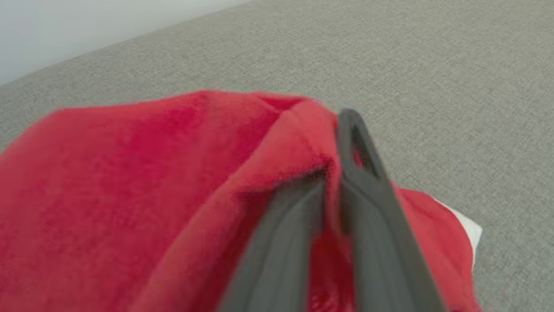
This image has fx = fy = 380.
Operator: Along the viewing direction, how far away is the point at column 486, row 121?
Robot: 253 millimeters.
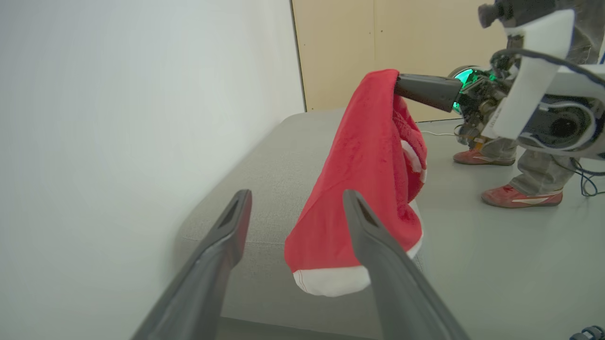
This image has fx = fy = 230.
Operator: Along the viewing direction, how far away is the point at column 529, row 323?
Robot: 497 millimeters.
